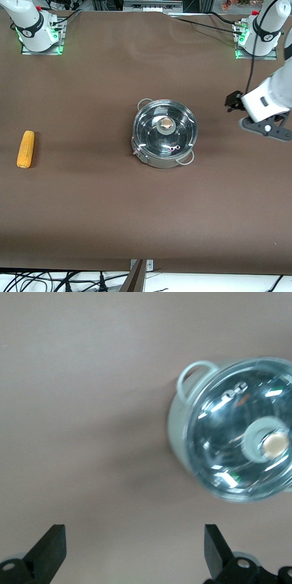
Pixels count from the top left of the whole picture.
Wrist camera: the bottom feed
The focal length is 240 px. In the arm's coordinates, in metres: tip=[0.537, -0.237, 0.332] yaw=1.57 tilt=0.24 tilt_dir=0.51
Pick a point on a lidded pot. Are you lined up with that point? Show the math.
Lidded pot: pixel (180, 426)
Spot straight below the gripper: (125, 423)
Error right in the picture ≈ 0.089 m
Error up in the picture ≈ 0.016 m
Picture right, in the arm's axes = (cos(yaw), sin(yaw)) = (cos(1.57), sin(1.57)) = (0.001, 1.000)
Picture up, in the arm's axes = (-sin(yaw), cos(yaw)) = (-1.000, 0.001)
Move = error right × picture right + error up × picture up = 0.089 × (0.001, 1.000) + 0.016 × (-1.000, 0.001) = (-0.016, 0.089) m
Goal = tip + move = (0.537, -0.237) + (-0.016, 0.089) = (0.521, -0.148) m
Distance to move = √((-0.016)² + 0.089²) = 0.090 m
Lined up (within 0.02 m)? 0.090 ≥ 0.02, so no
